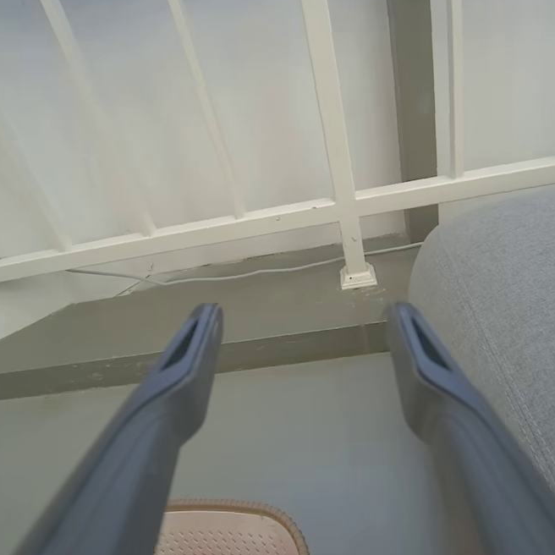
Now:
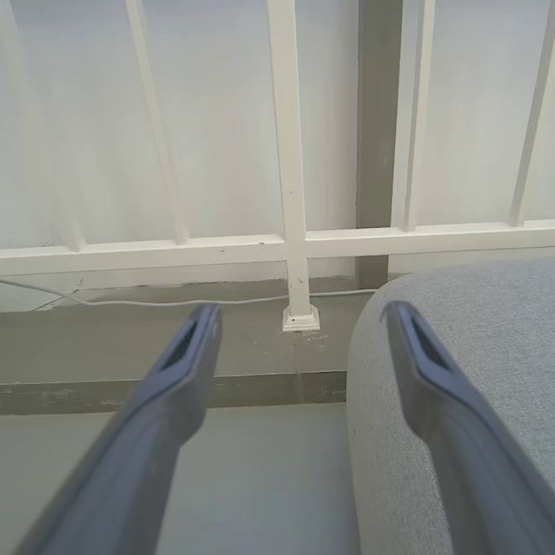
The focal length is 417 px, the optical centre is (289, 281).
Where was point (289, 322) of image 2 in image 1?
[347, 281]
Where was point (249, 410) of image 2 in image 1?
[319, 364]
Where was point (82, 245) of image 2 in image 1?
[153, 230]
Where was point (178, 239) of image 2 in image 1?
[237, 213]
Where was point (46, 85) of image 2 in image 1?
[100, 88]
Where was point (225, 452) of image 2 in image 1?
[302, 401]
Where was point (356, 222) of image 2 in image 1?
[403, 175]
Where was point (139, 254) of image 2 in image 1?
[203, 231]
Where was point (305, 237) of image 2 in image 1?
[355, 196]
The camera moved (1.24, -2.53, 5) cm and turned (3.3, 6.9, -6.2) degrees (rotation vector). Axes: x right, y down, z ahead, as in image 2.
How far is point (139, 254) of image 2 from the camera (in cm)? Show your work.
Match in image 1: (203, 231)
Lens distortion: small
Without the rotation = (203, 231) rotated by (-3.3, -6.9, 6.2) degrees = (155, 242)
Shift in x = 155 - 139 = 16 px
Pixels from centre = 155 - 289 = -134 px
Depth = (focal length × move right - pixels from centre × move ahead) / shift = (417 × 1.24 - (-134) × 5) / 16 = (517.08 - (-670)) / 16 = 1187.08 / 16 = 74.2 cm
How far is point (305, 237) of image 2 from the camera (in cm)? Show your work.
Match in image 1: (355, 196)
Lens distortion: small
Without the rotation = (355, 196) rotated by (-3.3, -6.9, 6.2) degrees = (311, 226)
Shift in y = 226 - 237 = -11 px
Pixels from centre = 226 - 281 = -55 px
Depth = (focal length × move down - pixels from centre × move ahead) / shift = (417 × (-2.53) - (-55) × 5) / (-11) = (-1055.01 - (-275)) / (-11) = -780.01 / (-11) = 70.9 cm
